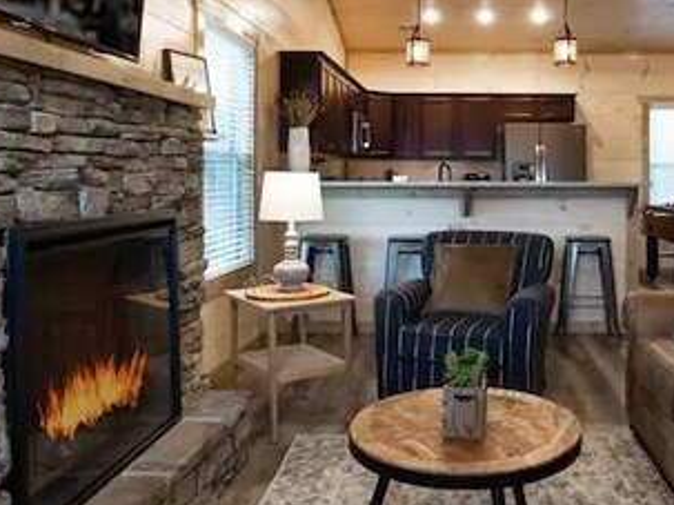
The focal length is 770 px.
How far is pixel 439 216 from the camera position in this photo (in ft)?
18.5

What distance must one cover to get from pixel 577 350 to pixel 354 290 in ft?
5.50

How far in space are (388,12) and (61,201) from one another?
19.8 ft

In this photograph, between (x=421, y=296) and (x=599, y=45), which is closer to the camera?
(x=421, y=296)

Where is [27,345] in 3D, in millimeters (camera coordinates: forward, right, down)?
(2134, -757, 226)

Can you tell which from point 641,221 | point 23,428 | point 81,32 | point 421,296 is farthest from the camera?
point 641,221

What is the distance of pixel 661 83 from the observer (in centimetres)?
834

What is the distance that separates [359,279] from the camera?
5.77 m

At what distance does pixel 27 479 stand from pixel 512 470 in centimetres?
122

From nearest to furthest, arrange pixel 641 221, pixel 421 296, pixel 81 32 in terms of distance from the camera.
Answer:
pixel 81 32, pixel 421 296, pixel 641 221

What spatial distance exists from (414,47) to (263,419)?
3.21 metres

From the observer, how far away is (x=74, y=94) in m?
2.40

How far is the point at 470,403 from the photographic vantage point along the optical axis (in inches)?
91.5

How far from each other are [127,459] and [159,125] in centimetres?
119

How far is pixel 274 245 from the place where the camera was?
5.76 metres

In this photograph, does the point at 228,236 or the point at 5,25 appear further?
the point at 228,236

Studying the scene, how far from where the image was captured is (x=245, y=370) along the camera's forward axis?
4581 mm

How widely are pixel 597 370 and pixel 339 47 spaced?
5044 millimetres

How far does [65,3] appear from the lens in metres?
2.53

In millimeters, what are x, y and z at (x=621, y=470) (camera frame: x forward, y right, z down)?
(3021, 1136, 870)

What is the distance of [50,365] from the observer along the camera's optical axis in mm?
2279

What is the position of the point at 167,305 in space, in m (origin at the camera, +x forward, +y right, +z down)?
(3.09, -0.61, 0.19)
